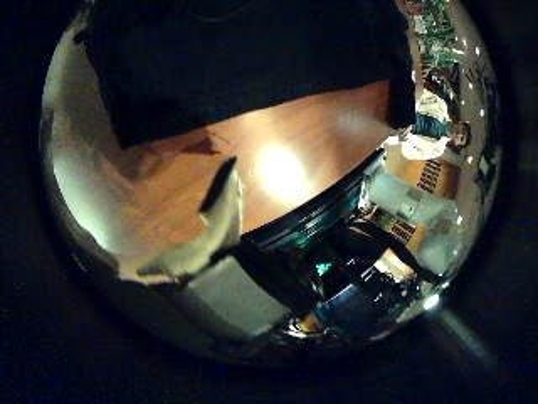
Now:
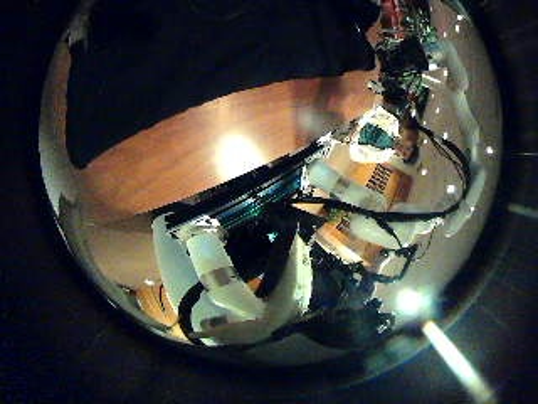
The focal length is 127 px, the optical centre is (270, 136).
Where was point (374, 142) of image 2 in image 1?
[426, 131]
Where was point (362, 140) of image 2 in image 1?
[414, 130]
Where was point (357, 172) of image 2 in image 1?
[408, 172]
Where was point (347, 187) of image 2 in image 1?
[417, 201]
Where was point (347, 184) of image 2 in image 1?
[418, 198]
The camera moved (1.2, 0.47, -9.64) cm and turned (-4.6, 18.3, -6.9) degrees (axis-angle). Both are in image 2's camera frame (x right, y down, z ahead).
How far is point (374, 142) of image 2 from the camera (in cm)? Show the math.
Same point in image 1: (426, 131)
Lens distortion: too large to triangulate
Estimated depth ≈ 94.8 cm
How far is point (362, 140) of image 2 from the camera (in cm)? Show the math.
Same point in image 1: (414, 130)
Lens distortion: too large to triangulate
Estimated depth ≈ 99.7 cm
